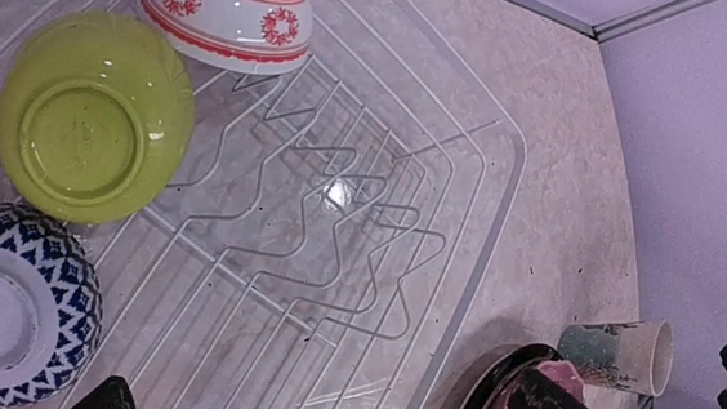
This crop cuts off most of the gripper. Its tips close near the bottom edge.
the lime green bowl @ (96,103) gripper-relative location	left: 3.8 inches / up: 1.4 inches / forward: 4.5 inches
